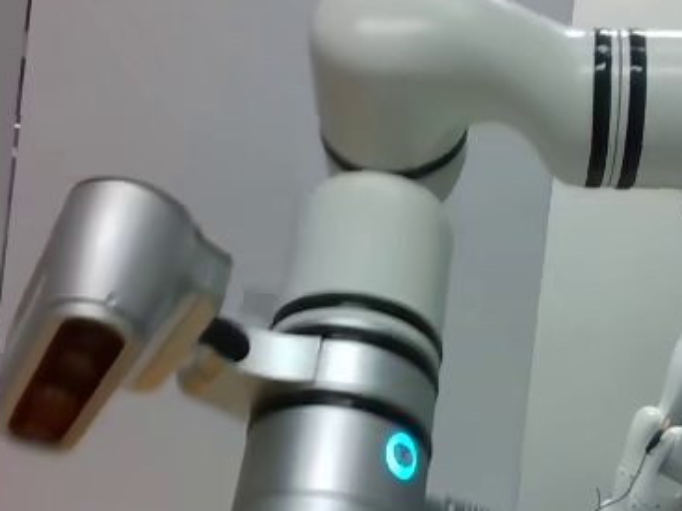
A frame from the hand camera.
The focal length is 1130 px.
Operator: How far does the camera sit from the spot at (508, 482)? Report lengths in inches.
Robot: about 32.1in
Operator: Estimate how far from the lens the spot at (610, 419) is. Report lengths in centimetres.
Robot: about 254.9cm
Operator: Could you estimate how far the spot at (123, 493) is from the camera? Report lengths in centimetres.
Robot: about 85.2cm
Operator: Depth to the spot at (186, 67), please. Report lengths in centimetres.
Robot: about 85.5cm
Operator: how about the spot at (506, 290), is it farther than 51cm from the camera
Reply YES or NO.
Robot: YES
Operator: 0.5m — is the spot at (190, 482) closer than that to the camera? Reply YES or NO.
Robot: NO
